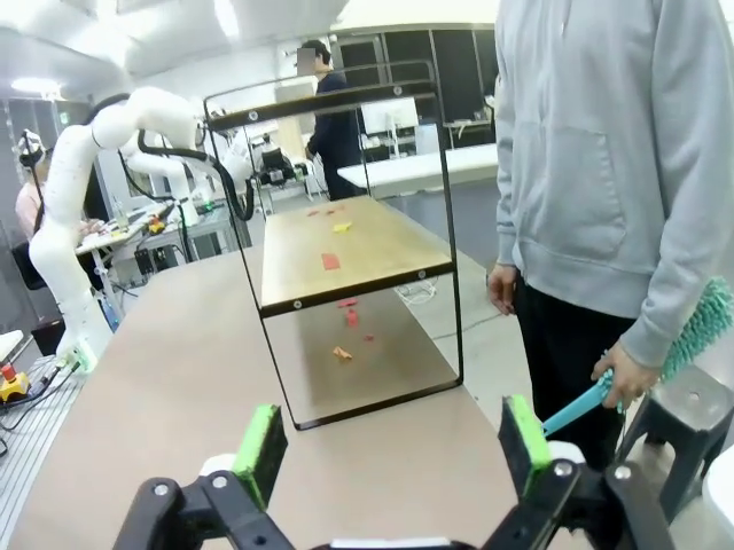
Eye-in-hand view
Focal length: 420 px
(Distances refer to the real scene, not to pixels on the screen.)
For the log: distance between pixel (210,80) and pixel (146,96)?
4110 mm.

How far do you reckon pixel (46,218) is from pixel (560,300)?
1142 mm.

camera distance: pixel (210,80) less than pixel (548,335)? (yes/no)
No.

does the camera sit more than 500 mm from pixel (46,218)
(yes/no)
Yes.

